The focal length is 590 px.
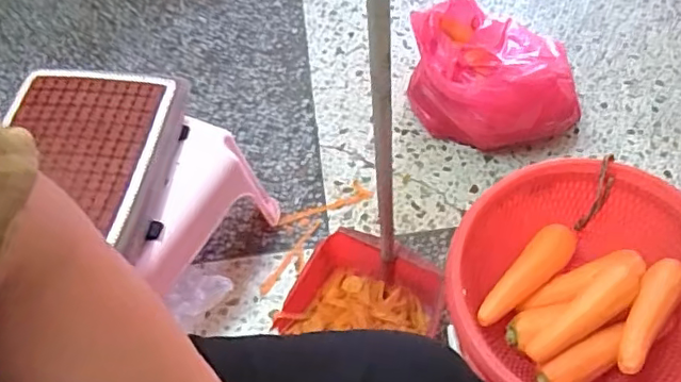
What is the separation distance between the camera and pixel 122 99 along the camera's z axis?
1.00 metres

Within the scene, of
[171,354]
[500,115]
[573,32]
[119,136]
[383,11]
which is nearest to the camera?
[171,354]

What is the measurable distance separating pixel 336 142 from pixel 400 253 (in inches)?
15.58

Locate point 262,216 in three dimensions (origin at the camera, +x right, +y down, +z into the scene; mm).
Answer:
(-144, 51, 1194)

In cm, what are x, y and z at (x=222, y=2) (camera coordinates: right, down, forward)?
(-28.9, -47.7, 158.2)

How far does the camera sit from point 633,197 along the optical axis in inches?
29.89

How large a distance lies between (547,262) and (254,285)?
0.56 meters

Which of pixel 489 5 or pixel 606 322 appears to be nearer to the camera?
pixel 606 322

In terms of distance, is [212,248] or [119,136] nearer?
[119,136]

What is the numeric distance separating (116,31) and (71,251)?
1.31 metres

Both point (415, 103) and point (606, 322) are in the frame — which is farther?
point (415, 103)

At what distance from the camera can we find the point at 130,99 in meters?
1.00

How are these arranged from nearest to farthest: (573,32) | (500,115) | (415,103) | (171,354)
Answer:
(171,354) → (500,115) → (415,103) → (573,32)

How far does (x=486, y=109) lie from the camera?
3.640 feet

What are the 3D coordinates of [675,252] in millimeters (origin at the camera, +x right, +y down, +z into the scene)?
(454, 84, 744)

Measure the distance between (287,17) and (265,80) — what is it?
8.97 inches

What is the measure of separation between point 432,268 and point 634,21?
0.98 m

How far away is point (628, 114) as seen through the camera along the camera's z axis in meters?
1.29

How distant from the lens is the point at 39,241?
0.34 meters

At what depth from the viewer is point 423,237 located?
115.1 cm

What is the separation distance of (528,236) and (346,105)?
637 millimetres

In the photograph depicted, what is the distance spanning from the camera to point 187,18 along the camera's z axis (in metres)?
1.54

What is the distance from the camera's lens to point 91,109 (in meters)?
1.00
